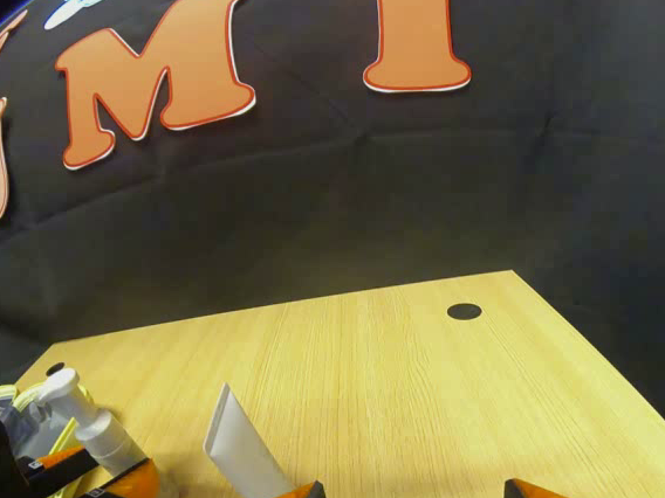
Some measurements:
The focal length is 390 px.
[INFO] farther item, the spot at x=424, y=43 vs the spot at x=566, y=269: The spot at x=566, y=269.
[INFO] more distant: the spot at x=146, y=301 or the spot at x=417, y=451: The spot at x=146, y=301.
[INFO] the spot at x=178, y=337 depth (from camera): 0.678 m.
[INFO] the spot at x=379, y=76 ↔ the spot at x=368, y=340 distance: 0.464 m.
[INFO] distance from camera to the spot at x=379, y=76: 0.539 m.
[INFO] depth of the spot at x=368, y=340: 0.525 m.
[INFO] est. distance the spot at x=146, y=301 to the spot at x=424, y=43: 0.736 m.
